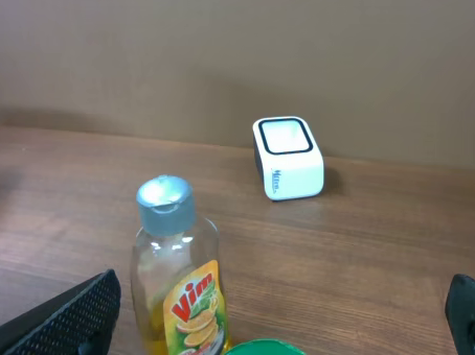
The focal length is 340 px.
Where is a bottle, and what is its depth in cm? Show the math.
Position in the image: (176, 281)
Edges: (130, 271), (218, 262)
Size in pixels = √((218 − 130)² + (271 − 262)²) = 88 px
Real size ≈ 5.3 cm
Depth = focal length × real size ÷ size in pixels = 340 × 5.3 ÷ 88 = 20.5 cm
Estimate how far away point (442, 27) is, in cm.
50.2
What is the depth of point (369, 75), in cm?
55.9
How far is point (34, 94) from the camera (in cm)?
74.6
